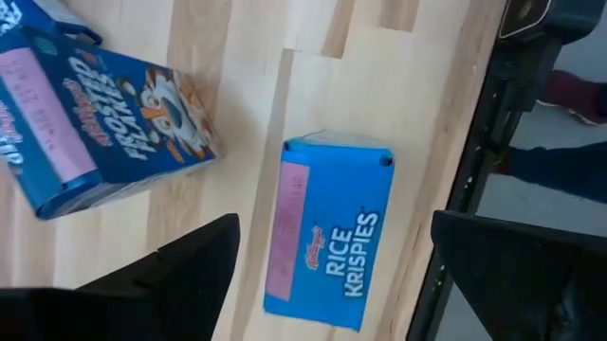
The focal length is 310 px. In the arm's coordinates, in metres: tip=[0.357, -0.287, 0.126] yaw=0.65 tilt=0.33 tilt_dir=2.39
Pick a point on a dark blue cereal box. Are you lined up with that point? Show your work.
Dark blue cereal box: at (336, 165)
Where the gripper would land: (334, 225)
Error right in the image ~ 0.001 m
Error up in the image ~ 0.022 m
Image right, in the arm's axes = (cos(yaw), sin(yaw)) = (cos(0.65), sin(0.65)) = (0.796, 0.605)
Image up, in the arm's axes = (-sin(yaw), cos(yaw)) = (-0.605, 0.796)
Move = error right * image right + error up * image up = 0.001 * (0.796, 0.605) + 0.022 * (-0.605, 0.796) = (-0.013, 0.018) m
Target = tip + move = (0.357, -0.287) + (-0.013, 0.018) = (0.344, -0.269) m
Length of the move = sqrt((-0.013)**2 + 0.018**2) = 0.022 m
Lined up (within 0.02 m)? 0.022 >= 0.02, so no
